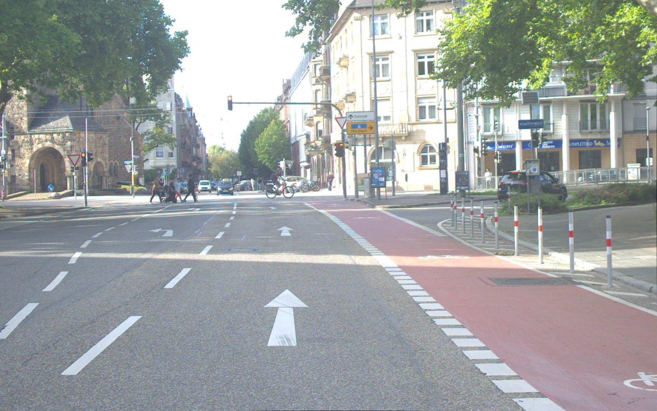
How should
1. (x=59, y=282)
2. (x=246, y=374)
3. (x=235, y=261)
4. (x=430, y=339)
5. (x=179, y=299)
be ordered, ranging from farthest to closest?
(x=235, y=261) → (x=59, y=282) → (x=179, y=299) → (x=430, y=339) → (x=246, y=374)

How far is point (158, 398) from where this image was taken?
25.7 ft

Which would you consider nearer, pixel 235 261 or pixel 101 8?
pixel 235 261

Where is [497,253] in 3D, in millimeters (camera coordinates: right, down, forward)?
(3206, 983, 22029)

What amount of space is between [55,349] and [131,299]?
393cm

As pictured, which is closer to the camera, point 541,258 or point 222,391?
point 222,391

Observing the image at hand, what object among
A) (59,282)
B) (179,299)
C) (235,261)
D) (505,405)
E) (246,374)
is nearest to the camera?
(505,405)

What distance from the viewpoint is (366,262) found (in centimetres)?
1969

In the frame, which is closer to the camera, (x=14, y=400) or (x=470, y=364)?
(x=14, y=400)

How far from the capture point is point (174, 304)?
44.4 ft

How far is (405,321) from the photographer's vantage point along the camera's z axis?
12236 mm

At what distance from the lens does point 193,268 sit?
18.2 meters

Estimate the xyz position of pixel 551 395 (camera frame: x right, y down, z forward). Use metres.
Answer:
(1.54, 1.32, 8.02)

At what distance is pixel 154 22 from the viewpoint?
63.6 metres

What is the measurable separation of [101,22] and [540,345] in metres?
43.6

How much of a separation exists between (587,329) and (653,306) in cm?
250

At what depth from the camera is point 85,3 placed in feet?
168

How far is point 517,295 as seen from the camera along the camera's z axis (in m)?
14.4

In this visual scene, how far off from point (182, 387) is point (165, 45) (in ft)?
187

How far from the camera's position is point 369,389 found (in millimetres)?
8227

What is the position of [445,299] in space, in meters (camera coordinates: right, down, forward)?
(1.44, 1.18, 14.17)

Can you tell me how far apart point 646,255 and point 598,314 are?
307 inches

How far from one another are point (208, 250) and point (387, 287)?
299 inches
